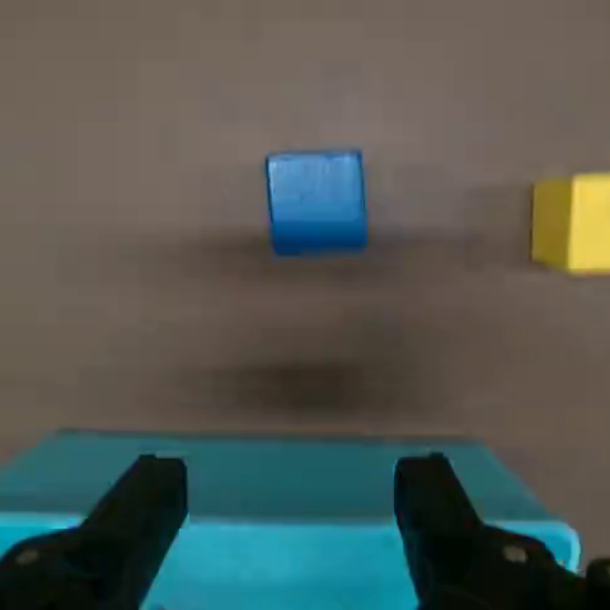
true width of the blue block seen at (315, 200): 51 mm.
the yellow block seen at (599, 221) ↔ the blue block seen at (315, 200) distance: 148 mm.
